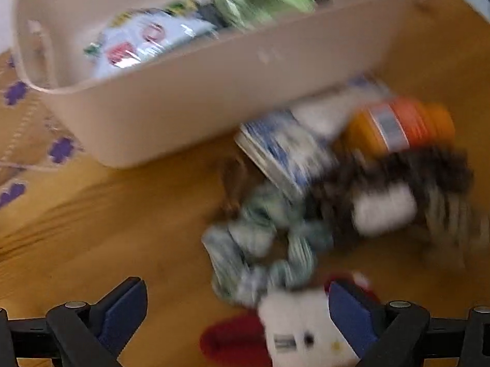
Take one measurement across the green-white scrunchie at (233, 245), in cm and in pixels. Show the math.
True size ≈ 7.2 cm
Edge pixels: (214, 291), (303, 218)
Size in pixels = √((303 − 214)² + (291 − 218)²) = 115 px
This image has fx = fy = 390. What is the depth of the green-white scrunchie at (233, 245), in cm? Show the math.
Depth = focal length × true size ÷ size in pixels = 390 × 7.2 ÷ 115 = 24.4 cm
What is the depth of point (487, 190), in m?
0.262
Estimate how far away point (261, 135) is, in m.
0.252
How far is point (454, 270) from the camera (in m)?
0.239
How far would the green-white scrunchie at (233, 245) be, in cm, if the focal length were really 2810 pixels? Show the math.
Depth = focal length × true size ÷ size in pixels = 2810 × 7.2 ÷ 115 = 175.9 cm
